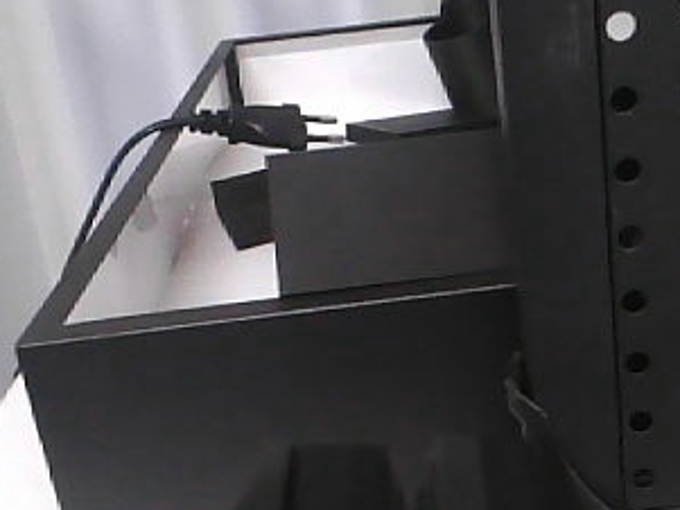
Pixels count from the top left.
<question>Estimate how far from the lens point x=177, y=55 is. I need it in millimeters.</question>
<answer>1015 mm.</answer>
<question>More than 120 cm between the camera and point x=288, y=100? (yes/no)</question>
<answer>No.</answer>
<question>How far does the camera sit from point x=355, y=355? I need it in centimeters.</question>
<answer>29.5 cm.</answer>
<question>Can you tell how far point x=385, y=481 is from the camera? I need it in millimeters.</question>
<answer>101 mm.</answer>
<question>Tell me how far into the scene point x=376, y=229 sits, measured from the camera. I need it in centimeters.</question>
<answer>30.2 cm.</answer>
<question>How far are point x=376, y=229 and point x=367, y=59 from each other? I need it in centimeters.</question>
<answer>36.0 cm.</answer>
